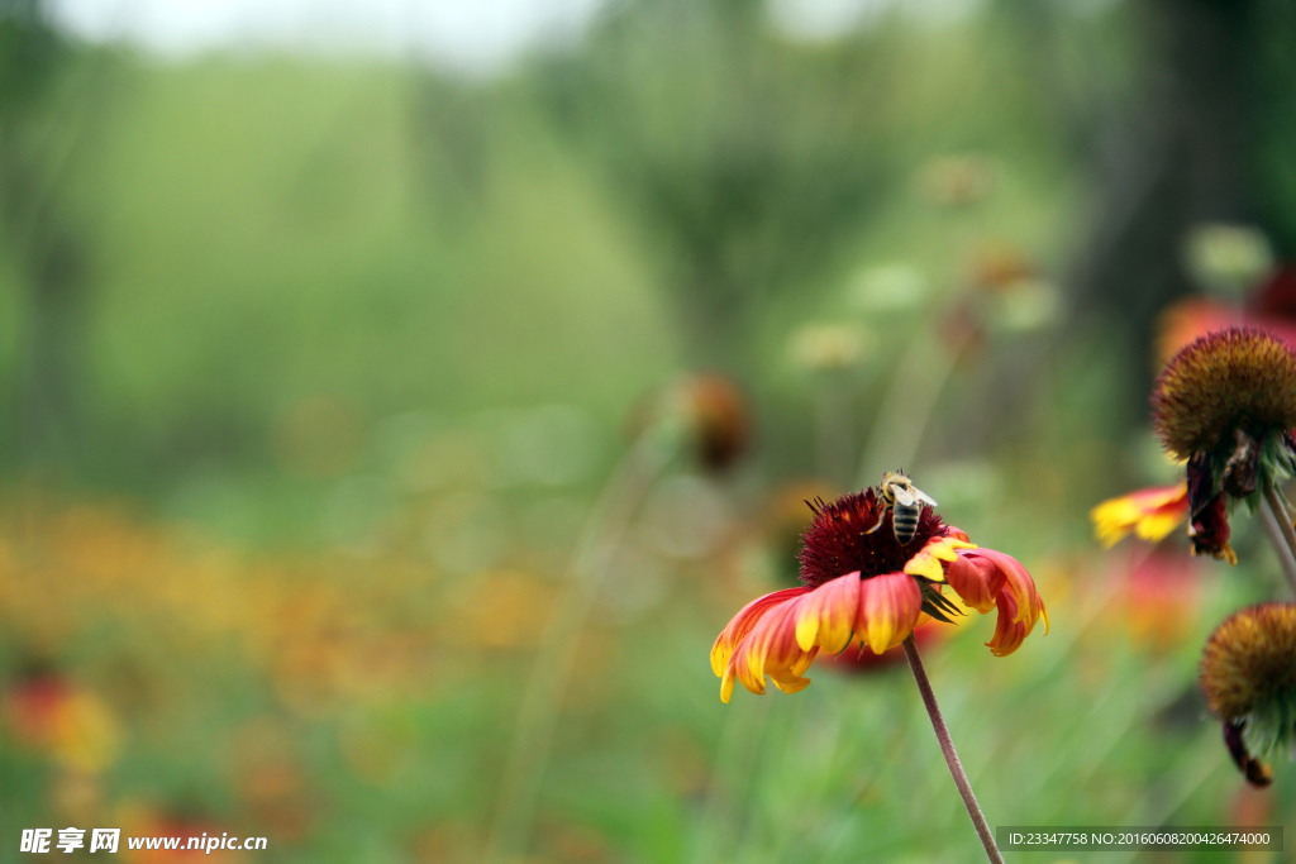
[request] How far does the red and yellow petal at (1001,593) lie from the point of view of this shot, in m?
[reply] 0.198m
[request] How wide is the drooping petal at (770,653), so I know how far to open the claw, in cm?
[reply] 1.3cm
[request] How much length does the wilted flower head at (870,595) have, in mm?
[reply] 52mm
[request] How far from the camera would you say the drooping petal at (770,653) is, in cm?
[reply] 19.0cm
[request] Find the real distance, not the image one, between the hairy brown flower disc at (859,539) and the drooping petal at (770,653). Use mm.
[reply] 47mm
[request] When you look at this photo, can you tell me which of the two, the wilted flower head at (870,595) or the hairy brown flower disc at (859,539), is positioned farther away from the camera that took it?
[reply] The hairy brown flower disc
